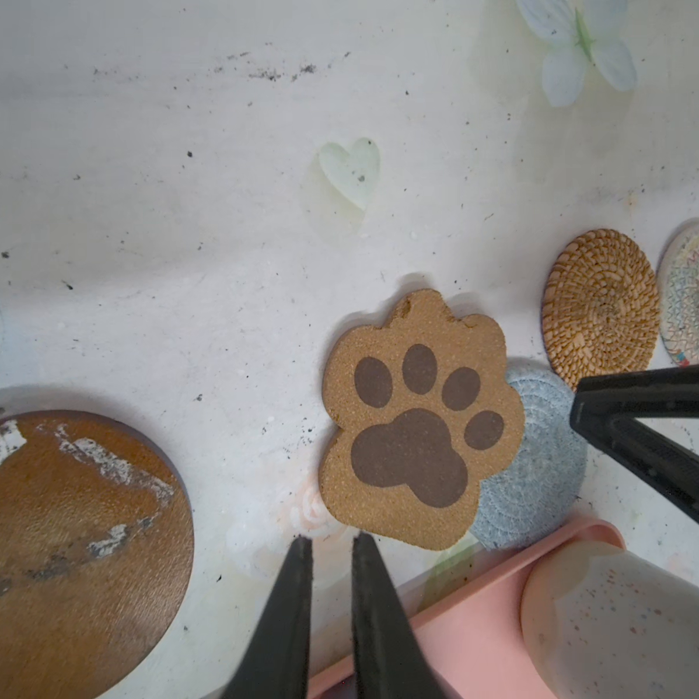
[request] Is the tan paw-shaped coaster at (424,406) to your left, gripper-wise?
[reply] No
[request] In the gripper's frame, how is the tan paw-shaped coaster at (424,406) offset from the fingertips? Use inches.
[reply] Right by 1.9 inches; down by 1.5 inches; forward by 4.4 inches
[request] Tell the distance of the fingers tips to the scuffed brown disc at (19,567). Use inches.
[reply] 5.2 inches
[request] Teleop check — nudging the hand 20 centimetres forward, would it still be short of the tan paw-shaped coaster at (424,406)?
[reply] No
